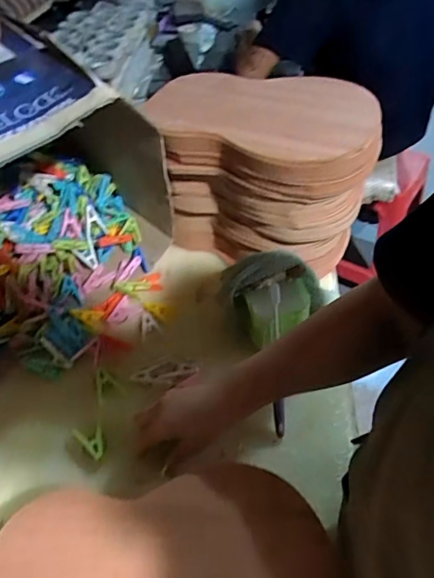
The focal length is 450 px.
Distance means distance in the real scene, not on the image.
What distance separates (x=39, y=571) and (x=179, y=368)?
272 millimetres

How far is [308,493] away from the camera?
50.5cm

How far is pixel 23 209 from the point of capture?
28.96 inches

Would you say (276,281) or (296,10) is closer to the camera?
(276,281)

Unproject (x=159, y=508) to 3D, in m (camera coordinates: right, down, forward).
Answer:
(-0.056, 0.213, 0.441)

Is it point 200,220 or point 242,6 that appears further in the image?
point 242,6

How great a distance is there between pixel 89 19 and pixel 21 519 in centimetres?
146.9

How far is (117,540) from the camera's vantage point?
0.423 m

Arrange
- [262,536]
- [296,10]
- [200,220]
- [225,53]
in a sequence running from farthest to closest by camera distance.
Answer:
[225,53] > [296,10] > [200,220] > [262,536]

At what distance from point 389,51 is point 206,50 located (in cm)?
59.2

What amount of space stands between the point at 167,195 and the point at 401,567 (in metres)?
0.562

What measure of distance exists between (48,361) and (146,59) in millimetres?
1132

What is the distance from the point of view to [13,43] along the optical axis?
24.27 inches

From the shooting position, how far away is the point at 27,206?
0.739 metres

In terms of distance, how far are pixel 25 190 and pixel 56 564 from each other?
1.791 feet

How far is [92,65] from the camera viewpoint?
3.845 ft

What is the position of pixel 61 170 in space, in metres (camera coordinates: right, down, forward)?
(-0.262, -0.200, 0.763)

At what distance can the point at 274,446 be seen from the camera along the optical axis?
54.2 cm

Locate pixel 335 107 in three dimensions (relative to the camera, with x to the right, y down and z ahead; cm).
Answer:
(17.1, -26.2, 65.3)

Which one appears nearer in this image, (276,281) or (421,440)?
(421,440)

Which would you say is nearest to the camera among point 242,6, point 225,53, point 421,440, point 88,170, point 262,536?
point 421,440

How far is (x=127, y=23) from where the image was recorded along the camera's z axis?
4.503 ft

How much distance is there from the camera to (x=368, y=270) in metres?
1.645
